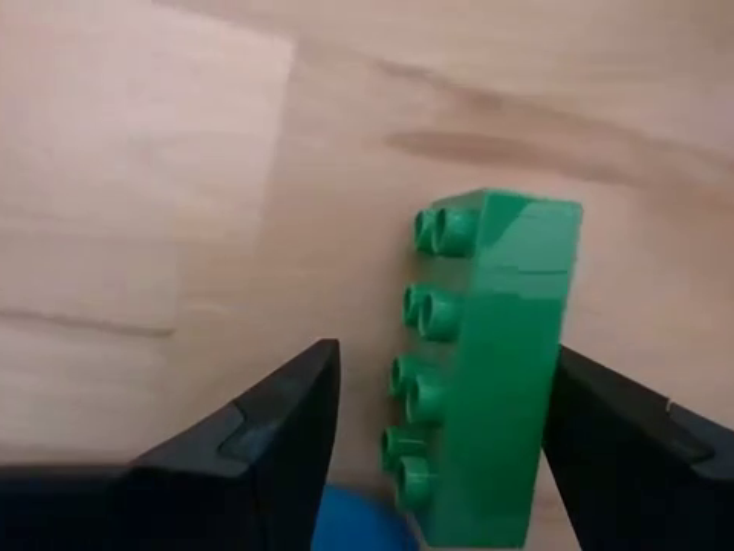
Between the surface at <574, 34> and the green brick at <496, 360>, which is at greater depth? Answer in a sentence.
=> The surface at <574, 34> sits farther back.
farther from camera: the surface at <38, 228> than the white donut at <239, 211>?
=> There isn't a white donut in this view.
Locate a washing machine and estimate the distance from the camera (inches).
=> This image doesn't seem to have a washing machine in it.
